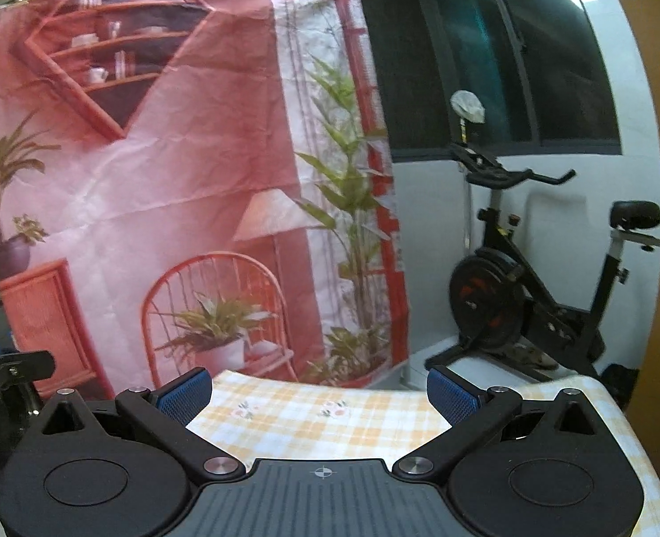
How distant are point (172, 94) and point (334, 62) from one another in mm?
540

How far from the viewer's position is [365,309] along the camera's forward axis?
111.7 centimetres

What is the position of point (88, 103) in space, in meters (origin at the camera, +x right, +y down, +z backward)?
(-0.564, -0.406, -0.556)

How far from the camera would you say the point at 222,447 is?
525 millimetres

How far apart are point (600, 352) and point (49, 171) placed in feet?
5.82

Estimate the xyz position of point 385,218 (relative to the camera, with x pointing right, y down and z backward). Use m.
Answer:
(0.193, -0.172, -1.130)

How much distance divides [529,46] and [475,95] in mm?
493

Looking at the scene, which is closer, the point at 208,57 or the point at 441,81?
the point at 208,57

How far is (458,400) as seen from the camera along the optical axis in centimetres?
9.8

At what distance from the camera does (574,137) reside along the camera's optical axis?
1.13 metres

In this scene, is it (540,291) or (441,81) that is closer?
(540,291)

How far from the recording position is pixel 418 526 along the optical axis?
39 millimetres

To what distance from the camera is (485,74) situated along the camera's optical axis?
1.53 metres

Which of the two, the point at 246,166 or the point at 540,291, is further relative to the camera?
the point at 540,291

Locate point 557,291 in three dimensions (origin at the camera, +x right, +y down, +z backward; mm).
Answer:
(1049, 86, -1263)

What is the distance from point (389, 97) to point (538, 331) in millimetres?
1372

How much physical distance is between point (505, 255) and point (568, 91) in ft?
2.89

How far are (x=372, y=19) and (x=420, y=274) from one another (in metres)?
1.48

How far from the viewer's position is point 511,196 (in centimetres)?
143.8

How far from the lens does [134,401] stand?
0.07 m

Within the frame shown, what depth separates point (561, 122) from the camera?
1169 mm

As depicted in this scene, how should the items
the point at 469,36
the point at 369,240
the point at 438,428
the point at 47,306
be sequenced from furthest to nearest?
the point at 469,36 → the point at 369,240 → the point at 47,306 → the point at 438,428

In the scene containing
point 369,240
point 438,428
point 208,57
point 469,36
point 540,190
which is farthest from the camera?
point 469,36
